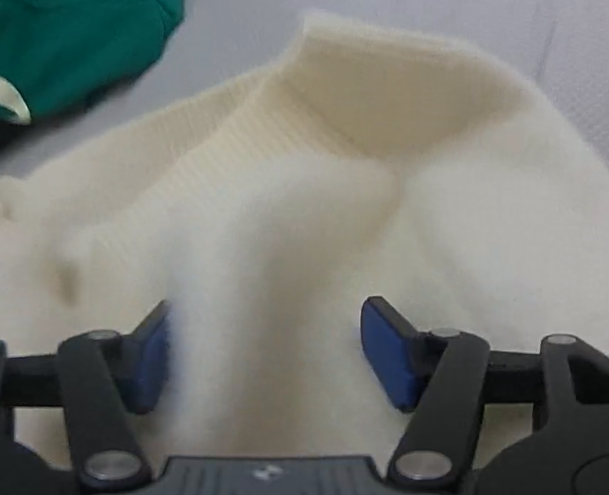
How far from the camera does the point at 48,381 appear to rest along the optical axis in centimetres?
8.4

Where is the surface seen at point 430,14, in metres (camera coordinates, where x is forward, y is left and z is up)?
(0.331, -0.088, 0.156)

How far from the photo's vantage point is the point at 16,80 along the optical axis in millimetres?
412

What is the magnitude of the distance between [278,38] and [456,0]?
0.462 ft

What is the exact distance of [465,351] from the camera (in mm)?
93

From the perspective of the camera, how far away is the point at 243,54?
39.3 centimetres

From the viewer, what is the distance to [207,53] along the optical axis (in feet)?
1.374

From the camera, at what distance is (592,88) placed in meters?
0.230

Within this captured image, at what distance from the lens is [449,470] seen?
0.197 feet

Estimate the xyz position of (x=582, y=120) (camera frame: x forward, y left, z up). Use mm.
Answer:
(218, -131, 56)

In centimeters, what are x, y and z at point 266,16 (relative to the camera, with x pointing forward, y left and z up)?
(42.5, 3.2, 19.7)

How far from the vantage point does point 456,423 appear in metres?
0.070

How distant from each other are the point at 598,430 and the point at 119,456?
0.063 meters

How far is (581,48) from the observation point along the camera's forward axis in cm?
25.5
